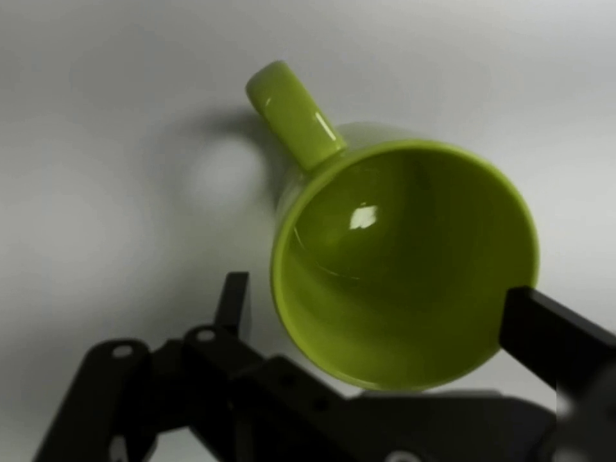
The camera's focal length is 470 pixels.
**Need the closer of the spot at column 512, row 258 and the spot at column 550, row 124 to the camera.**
the spot at column 512, row 258

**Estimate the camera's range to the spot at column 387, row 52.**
approx. 22 centimeters

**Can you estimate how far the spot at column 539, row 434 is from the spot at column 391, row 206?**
approx. 15 centimeters

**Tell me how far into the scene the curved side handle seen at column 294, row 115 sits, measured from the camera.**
approx. 16 centimeters

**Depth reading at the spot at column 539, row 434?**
approx. 8 centimeters

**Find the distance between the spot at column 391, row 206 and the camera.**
approx. 23 centimeters

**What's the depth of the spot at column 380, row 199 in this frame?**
approx. 23 centimeters

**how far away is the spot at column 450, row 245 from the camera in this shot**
approx. 20 centimeters

